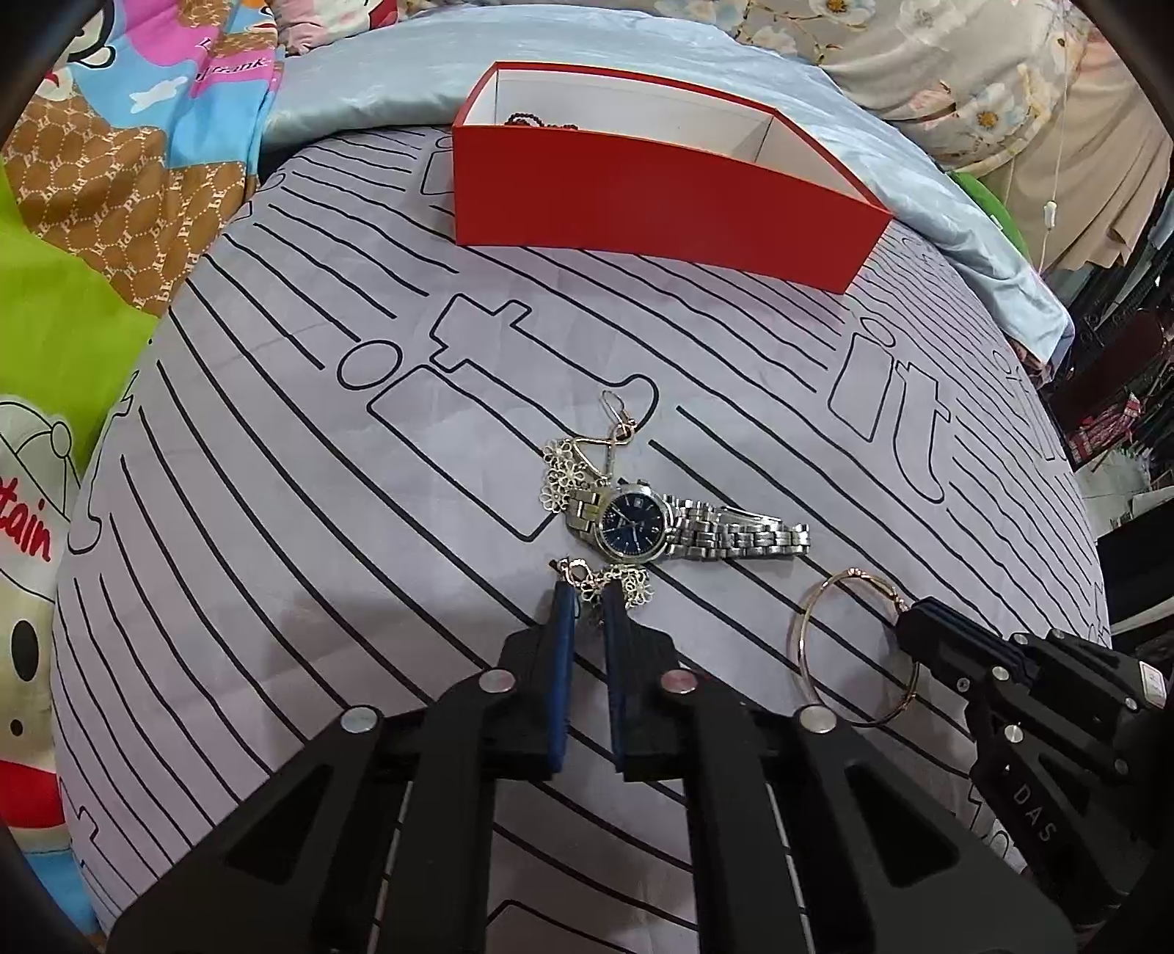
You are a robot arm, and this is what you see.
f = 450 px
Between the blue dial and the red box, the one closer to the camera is the blue dial.
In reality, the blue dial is 2 cm wide.
